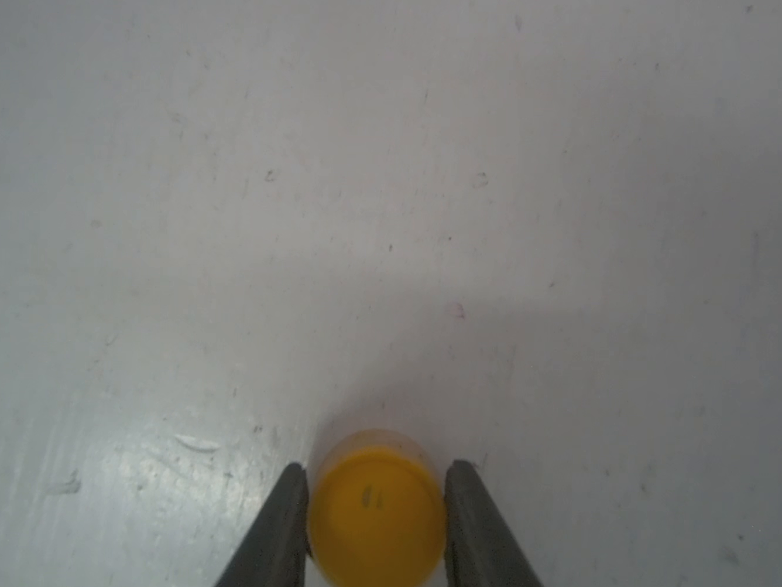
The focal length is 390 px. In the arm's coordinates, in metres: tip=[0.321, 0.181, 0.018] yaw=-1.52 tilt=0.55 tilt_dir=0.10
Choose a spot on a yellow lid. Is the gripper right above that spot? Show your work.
Yellow lid: at (377, 508)
Going straight down, the gripper lands at: (378, 486)
Offset right in the image ≈ 0.000 m
Offset up in the image ≈ -0.002 m
Image right, in the arm's axes = (cos(yaw), sin(yaw)) = (cos(-1.52), sin(-1.52)) = (0.051, -0.999)
Image up, in the arm's axes = (-sin(yaw), cos(yaw)) = (0.999, 0.051)
Move = offset right × image right + offset up × image up = 0.000 × (0.051, -0.999) + (-0.002) × (0.999, 0.051) = (-0.002, 0.000) m
Goal = tip + move = (0.321, 0.181) + (-0.002, 0.000) = (0.319, 0.181) m
Distance to move = √((-0.002)² + 0.000²) = 0.002 m
Lined up (within 0.02 m)? 0.002 < 0.02, so yes
